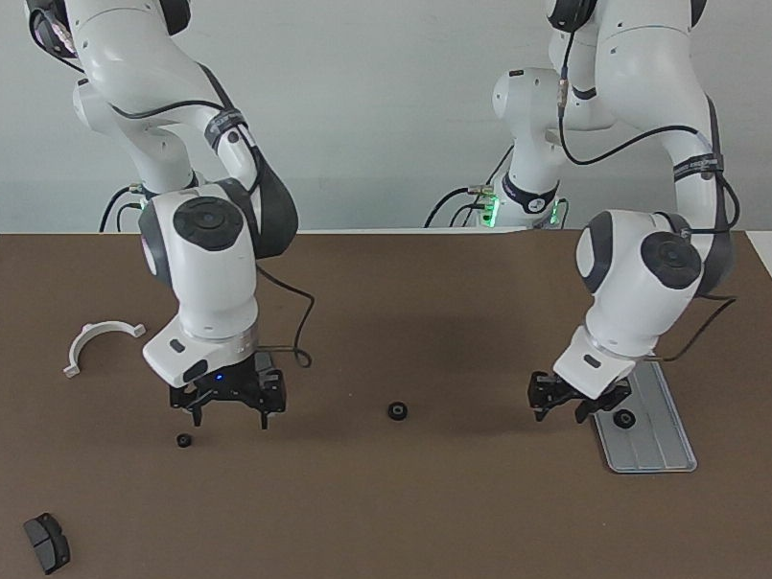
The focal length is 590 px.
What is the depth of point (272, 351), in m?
1.058
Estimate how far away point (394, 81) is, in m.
1.655
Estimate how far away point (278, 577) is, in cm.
83.2
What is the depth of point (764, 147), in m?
1.887
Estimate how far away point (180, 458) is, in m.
0.937
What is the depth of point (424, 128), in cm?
177.8
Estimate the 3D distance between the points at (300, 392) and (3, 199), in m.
1.495
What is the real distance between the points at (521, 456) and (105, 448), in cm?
66.8
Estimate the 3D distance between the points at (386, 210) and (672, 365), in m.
1.198
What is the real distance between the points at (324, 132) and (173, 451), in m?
1.177
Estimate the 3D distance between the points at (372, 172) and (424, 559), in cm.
137.3
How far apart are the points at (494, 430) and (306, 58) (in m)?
1.160
